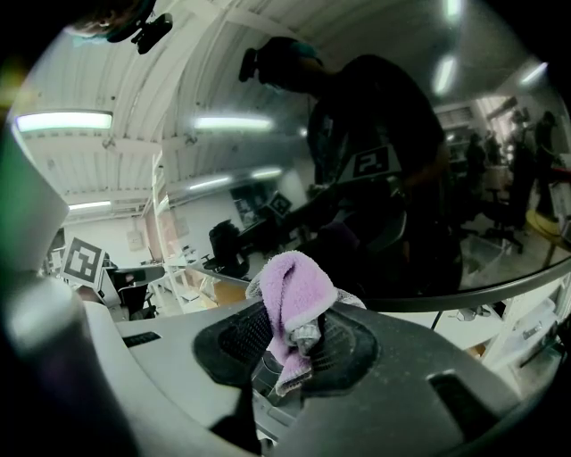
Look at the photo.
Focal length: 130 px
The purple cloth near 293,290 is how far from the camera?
84 mm

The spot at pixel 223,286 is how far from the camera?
669 mm

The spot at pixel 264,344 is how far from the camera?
84 mm

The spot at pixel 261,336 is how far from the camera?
81 mm

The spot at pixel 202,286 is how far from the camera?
610 mm

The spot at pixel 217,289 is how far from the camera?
632 mm

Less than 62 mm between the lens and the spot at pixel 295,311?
no

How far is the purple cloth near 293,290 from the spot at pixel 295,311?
14 mm

